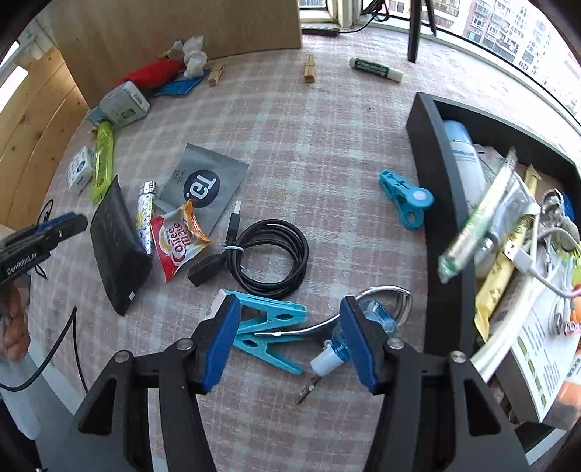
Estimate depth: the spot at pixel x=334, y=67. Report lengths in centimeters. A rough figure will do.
Approximately 23 centimeters

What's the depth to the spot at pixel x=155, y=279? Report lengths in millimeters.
Approximately 175 millimeters

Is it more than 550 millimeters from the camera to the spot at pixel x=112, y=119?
No

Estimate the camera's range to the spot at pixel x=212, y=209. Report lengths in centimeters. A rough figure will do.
Approximately 18 centimeters

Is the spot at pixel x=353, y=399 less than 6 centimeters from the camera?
No

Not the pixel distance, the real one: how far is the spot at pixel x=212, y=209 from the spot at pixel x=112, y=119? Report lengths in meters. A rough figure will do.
Approximately 0.27 meters

